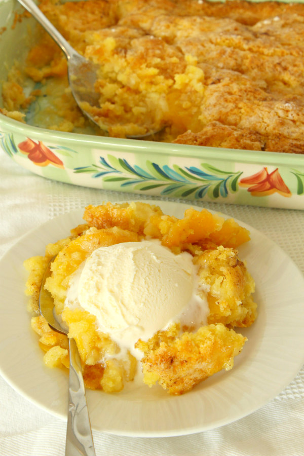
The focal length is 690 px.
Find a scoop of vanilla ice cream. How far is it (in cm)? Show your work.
Location: (138, 290)
Edge pixels: (69, 285), (205, 297)
Size in pixels = √((205 - 69)² + (297 - 285)²) = 137 px
True size ≈ 7.6 cm
Distance from the camera = focal length × true size / size in pixels = 690 × 7.6 / 137 = 38.3 cm
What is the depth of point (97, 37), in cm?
57.5
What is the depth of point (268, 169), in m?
0.462
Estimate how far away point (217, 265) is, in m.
0.403
